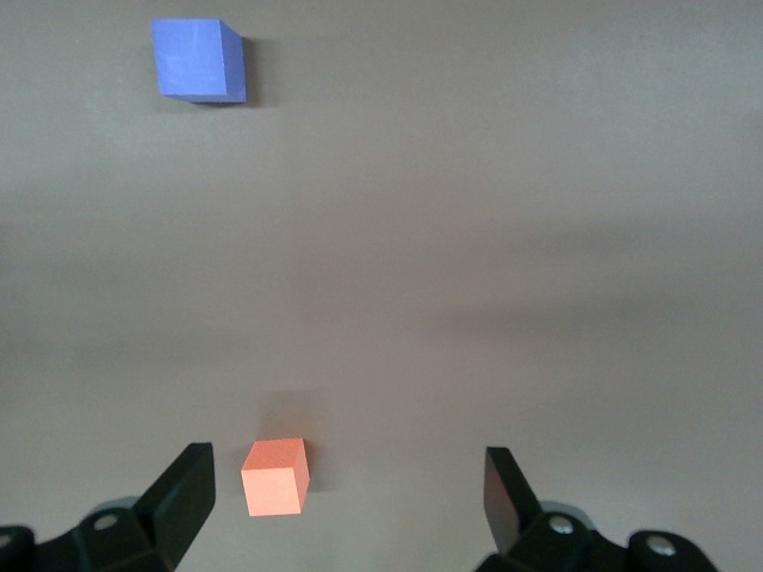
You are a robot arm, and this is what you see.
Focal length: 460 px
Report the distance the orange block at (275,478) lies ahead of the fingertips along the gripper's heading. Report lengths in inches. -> 13.3 in.
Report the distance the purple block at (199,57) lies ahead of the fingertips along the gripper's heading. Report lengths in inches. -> 10.4 in.
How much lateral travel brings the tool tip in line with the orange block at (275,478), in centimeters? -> 10.9 cm to the left.
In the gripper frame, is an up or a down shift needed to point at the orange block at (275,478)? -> Down.
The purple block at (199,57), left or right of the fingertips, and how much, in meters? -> 0.147 m to the left.
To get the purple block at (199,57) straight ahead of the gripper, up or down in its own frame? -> Up.
